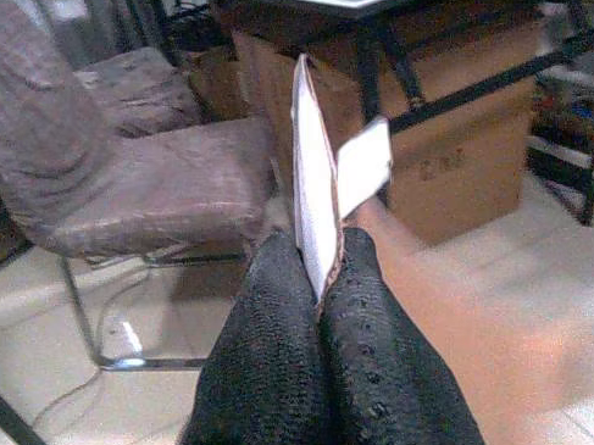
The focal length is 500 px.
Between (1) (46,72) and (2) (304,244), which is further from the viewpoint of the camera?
(1) (46,72)

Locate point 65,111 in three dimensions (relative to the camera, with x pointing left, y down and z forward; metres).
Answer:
(0.497, -0.238, 1.030)

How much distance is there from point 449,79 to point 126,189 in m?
0.69

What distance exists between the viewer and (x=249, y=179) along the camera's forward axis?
3.052 feet

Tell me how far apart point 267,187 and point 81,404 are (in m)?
0.65

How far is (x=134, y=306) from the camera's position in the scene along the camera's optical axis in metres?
1.30

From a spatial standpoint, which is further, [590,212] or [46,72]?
[590,212]

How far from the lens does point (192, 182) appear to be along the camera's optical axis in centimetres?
94.3

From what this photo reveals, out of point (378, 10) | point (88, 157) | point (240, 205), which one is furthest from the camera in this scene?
point (88, 157)

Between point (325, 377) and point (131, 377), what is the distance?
1.18 meters

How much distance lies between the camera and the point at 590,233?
4.107 ft

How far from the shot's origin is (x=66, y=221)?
92.3 centimetres

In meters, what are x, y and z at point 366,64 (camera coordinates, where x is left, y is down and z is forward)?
(-0.108, -0.249, 0.788)

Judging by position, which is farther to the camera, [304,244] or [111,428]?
[111,428]

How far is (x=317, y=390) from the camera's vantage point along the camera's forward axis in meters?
0.06

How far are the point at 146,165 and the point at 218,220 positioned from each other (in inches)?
11.48

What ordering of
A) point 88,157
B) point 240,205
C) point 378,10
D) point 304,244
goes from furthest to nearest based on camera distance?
point 88,157
point 240,205
point 378,10
point 304,244

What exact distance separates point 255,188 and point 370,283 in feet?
2.82

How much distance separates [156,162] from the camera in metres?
1.04

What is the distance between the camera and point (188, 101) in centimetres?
130.1

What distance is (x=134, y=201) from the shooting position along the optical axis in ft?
3.05

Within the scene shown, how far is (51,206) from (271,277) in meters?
0.97

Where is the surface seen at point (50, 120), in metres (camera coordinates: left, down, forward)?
(0.507, -0.211, 0.987)
